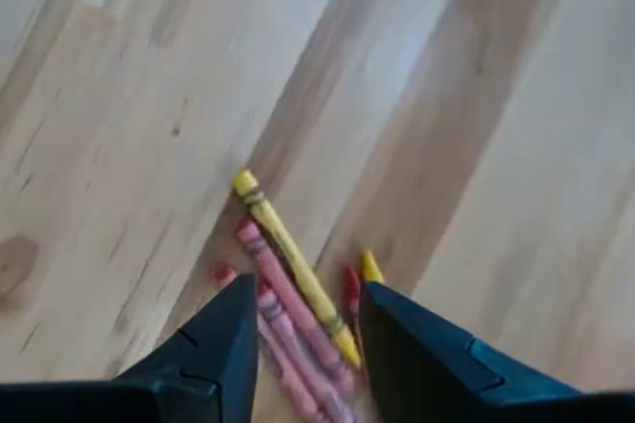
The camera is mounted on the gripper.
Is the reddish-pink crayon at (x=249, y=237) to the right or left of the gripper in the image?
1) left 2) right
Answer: 1) left
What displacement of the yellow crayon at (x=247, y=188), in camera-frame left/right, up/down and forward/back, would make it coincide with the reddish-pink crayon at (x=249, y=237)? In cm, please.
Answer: right by 0.1 centimeters; down by 1.9 centimeters; forward by 0.2 centimeters
